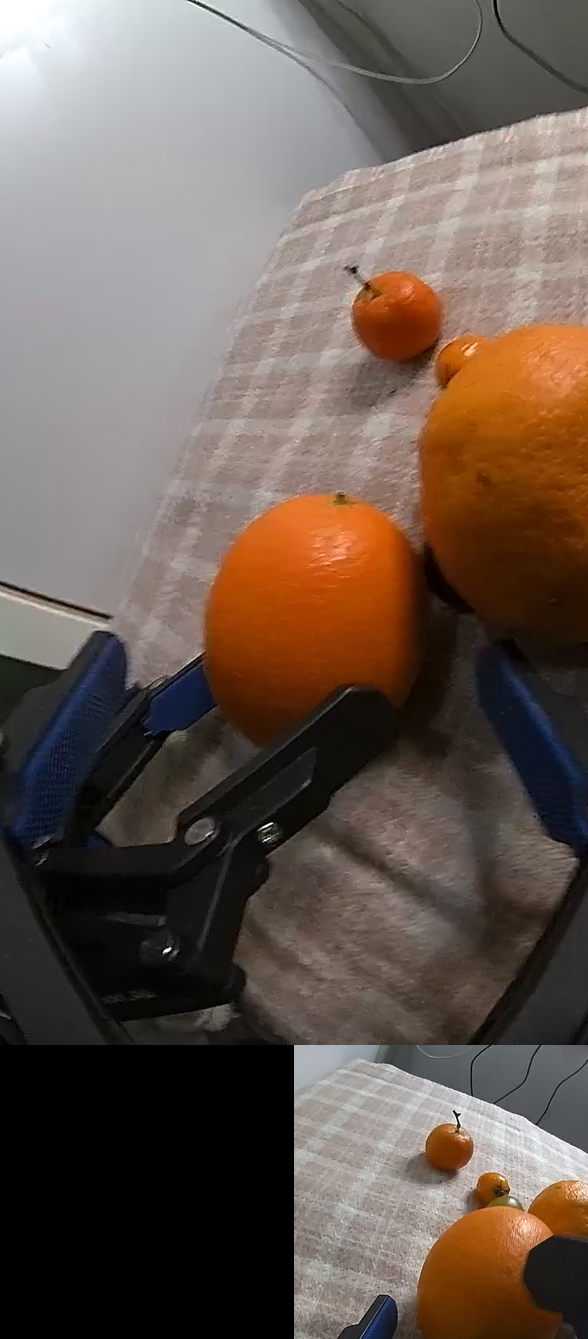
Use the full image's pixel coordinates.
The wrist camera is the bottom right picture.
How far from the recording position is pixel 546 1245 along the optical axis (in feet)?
0.21

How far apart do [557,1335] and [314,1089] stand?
0.29 metres

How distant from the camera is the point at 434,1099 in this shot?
29.8cm

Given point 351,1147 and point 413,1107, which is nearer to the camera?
point 351,1147

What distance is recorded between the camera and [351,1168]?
0.18 metres

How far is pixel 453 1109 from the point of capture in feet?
0.98

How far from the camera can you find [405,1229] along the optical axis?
0.16 metres

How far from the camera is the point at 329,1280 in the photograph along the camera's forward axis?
0.12m

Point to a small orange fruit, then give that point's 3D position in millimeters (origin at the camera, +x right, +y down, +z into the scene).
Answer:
[492, 1187], at (36, -4, 192)

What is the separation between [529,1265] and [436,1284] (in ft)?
0.14

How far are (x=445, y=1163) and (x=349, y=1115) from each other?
9.8 centimetres

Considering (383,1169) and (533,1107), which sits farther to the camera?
(533,1107)

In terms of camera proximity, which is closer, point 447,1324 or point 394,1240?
point 447,1324

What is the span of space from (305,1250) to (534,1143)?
0.871 feet

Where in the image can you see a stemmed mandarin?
(448, 1147)

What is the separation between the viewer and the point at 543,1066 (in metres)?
0.52

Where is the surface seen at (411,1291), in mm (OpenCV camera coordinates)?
(-16, 49, 131)

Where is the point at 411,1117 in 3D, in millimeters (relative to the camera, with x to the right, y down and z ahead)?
(-29, -71, 255)

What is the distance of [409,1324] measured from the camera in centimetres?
11.8

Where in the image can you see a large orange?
(483, 1293)
